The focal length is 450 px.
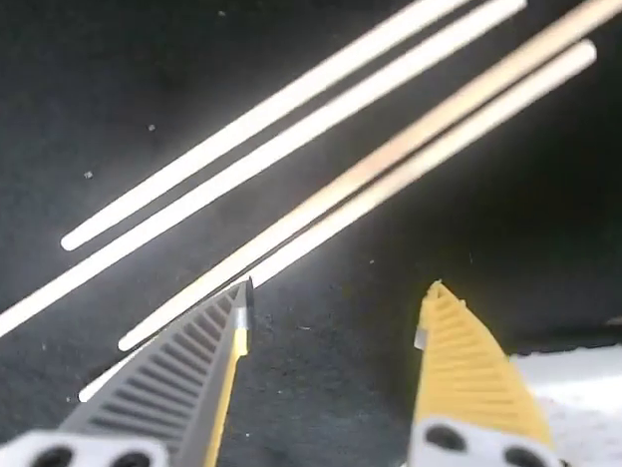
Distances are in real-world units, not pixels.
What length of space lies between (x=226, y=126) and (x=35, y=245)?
0.081 m

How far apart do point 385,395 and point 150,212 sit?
0.359ft

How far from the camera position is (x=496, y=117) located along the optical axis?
0.133m

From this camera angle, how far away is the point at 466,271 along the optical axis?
154 millimetres

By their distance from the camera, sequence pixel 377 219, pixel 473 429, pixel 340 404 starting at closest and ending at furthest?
pixel 473 429 → pixel 377 219 → pixel 340 404

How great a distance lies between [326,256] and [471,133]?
5.9cm

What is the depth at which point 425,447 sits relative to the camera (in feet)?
0.238

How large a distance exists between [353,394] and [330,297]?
0.043 metres

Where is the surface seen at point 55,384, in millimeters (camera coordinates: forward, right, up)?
(178, -101, -60)

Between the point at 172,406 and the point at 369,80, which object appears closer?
the point at 172,406

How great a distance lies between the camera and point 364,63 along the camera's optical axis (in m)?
0.128

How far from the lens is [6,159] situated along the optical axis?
0.470ft

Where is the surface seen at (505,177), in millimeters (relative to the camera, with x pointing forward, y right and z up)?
(141, 60, 17)

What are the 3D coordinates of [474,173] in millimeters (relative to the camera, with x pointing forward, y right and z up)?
(141, 50, 18)

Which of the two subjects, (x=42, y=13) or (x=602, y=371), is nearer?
(x=42, y=13)

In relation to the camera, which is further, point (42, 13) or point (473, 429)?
point (42, 13)

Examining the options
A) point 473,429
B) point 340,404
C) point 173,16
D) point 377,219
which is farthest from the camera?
point 340,404

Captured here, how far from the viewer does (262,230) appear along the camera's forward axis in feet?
0.492

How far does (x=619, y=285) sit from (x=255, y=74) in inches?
5.35

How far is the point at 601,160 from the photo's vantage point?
13.8cm

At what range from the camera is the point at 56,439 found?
0.225 feet

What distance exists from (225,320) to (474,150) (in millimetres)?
89

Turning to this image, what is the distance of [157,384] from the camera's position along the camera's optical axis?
8.6cm
